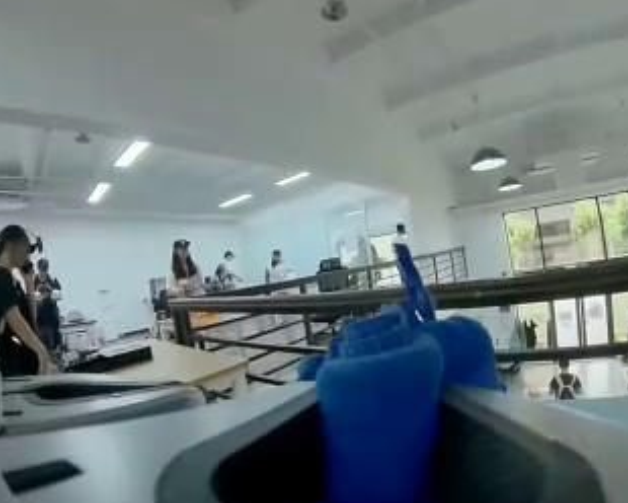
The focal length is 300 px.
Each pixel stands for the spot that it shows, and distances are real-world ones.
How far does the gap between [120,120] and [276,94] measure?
1717 mm

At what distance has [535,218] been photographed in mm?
5377

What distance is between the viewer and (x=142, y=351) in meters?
1.448

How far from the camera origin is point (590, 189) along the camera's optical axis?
4.476m

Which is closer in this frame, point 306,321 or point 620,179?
point 306,321

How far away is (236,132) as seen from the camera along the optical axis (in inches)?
104.67

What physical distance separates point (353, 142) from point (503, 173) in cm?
379.5

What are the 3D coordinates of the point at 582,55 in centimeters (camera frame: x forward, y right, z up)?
(271.3, 371.8, 280.1)

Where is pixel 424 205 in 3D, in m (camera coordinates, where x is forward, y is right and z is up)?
(5.728, 2.196, 0.910)

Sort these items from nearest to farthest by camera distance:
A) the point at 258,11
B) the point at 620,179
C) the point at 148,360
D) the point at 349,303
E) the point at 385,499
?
the point at 385,499 → the point at 349,303 → the point at 148,360 → the point at 258,11 → the point at 620,179

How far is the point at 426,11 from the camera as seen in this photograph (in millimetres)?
2549

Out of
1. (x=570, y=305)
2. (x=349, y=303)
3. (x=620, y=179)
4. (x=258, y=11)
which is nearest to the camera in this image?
(x=349, y=303)

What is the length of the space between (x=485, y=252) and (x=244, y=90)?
19.861ft

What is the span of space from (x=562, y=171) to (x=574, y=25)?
10.579 ft

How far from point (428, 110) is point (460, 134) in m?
1.185

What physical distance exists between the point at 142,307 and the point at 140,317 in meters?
0.184

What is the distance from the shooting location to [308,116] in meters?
3.412

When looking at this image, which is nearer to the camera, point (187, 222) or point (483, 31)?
point (483, 31)

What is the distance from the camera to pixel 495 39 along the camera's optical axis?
294.1cm

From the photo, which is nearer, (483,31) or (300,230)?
(483,31)

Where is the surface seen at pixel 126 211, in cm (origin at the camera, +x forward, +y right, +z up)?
(532.5, -347.1, 66.1)

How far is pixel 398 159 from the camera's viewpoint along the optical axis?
4.985 m

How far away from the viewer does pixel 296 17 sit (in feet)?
9.043
